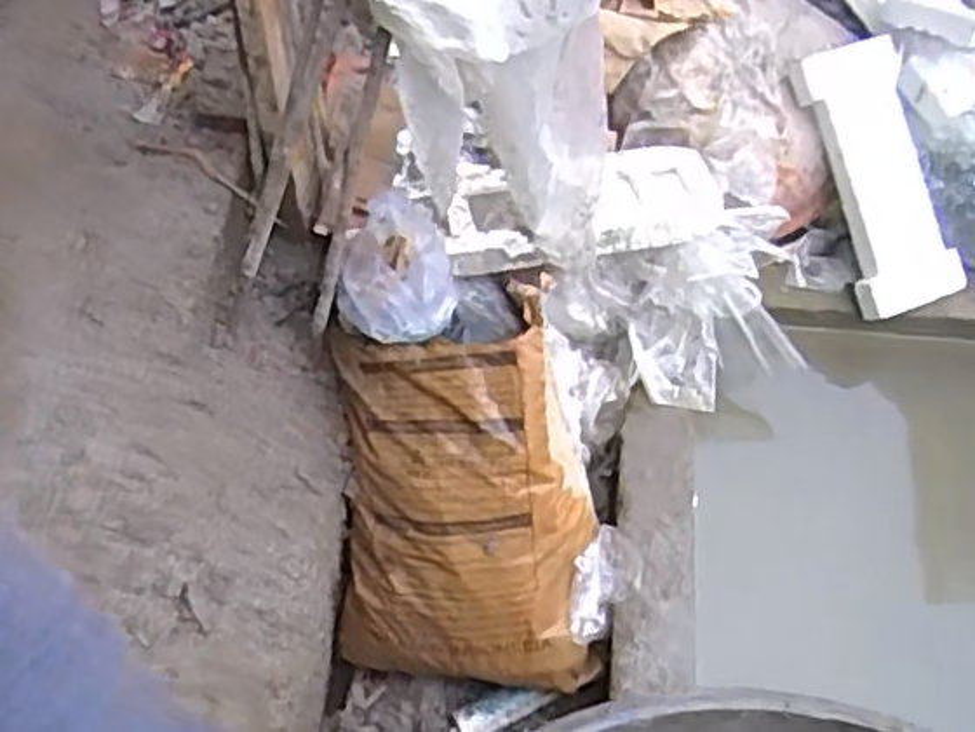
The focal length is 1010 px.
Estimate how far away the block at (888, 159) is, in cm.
148.3
